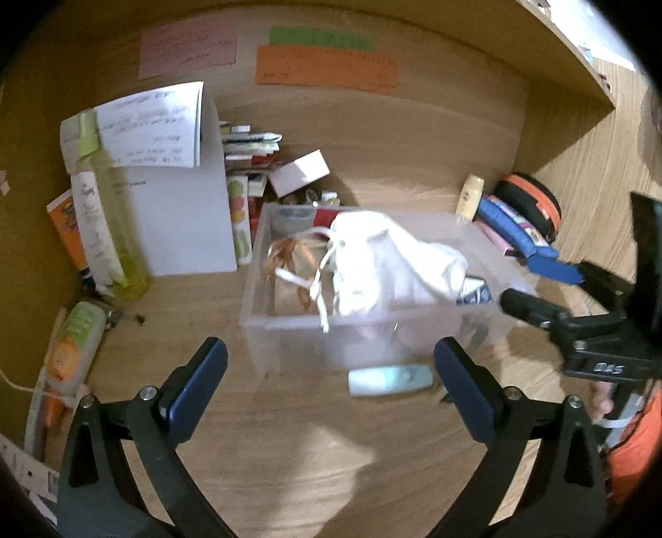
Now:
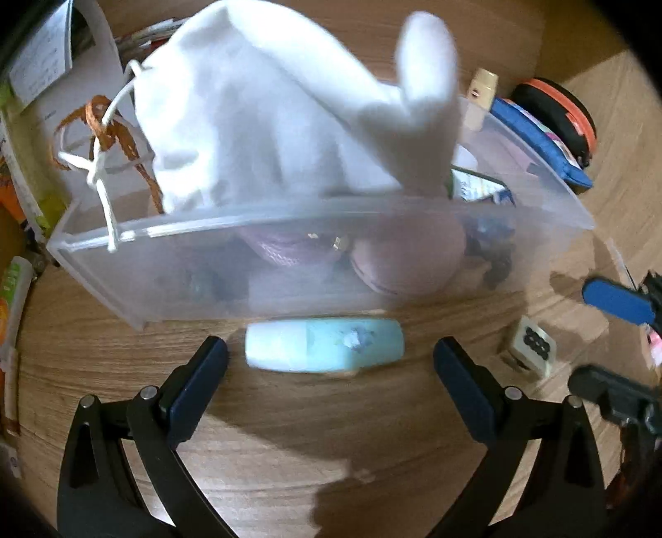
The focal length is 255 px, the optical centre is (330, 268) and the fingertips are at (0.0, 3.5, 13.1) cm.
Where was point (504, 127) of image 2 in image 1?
[487, 230]
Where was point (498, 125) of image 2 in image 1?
[483, 230]
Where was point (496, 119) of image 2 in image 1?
[481, 223]
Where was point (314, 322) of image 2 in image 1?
[384, 368]
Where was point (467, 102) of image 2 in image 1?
[461, 220]
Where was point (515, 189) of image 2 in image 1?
[491, 283]
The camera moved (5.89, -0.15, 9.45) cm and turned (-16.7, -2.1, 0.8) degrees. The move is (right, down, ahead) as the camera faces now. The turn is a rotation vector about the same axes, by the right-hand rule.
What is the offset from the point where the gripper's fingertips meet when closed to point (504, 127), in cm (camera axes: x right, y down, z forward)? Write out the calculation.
In image 1: (487, 230)
Lens distortion: too large to triangulate
Depth by eye: about 13.7 cm
Right of the camera: about 13.2 cm
Down from the camera: about -10.6 cm
From the fingertips = (right, down, depth) - fingertips = (13.2, -10.6, 13.7) - (0.0, 3.5, 13.1) = (13.2, -14.1, 0.6) cm
Between the fingers? no
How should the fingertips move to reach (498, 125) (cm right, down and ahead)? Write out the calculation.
In image 1: (483, 230)
Lens distortion: too large to triangulate
Depth by eye: about 14.2 cm
Right of the camera: about 13.0 cm
Down from the camera: about -11.1 cm
From the fingertips = (right, down, depth) - fingertips = (13.0, -11.1, 14.2) - (0.0, 3.5, 13.1) = (13.0, -14.6, 1.1) cm
Between the fingers? no
